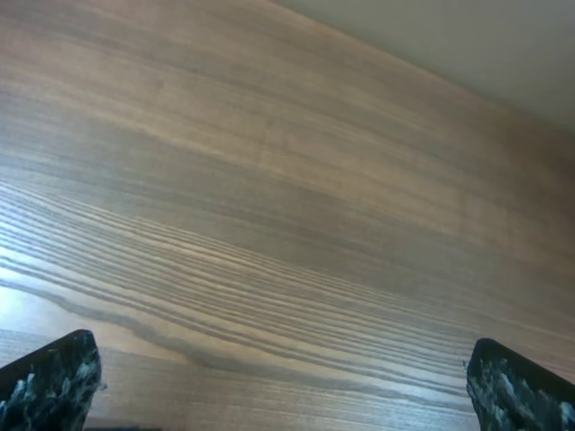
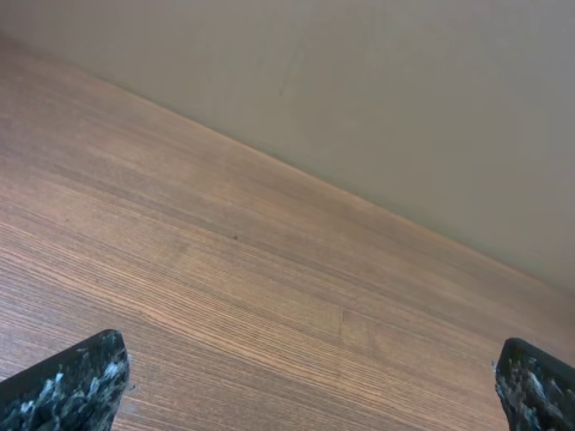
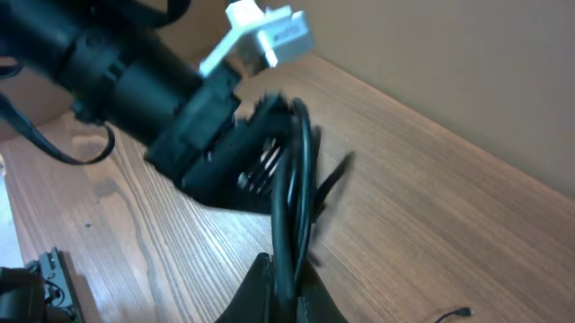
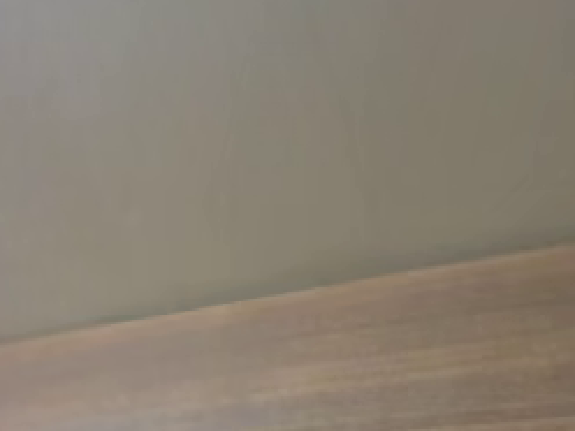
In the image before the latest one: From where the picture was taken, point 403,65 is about 64.2 cm away.
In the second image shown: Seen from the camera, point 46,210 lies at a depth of 34.2 cm.
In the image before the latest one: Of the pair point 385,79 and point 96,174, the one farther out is point 385,79.
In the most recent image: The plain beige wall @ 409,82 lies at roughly 60.5 cm from the camera.
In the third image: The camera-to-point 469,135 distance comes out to 60.7 cm.
